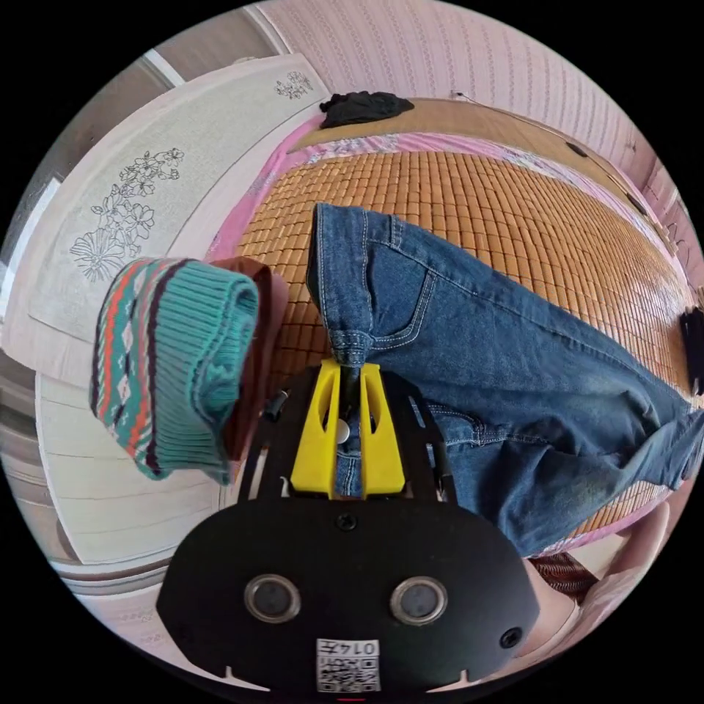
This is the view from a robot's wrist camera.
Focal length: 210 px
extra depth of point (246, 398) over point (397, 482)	160 millimeters
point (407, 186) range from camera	362 millimeters
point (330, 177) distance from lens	430 millimeters
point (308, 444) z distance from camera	72 millimeters
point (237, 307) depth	174 millimeters
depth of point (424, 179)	358 millimeters
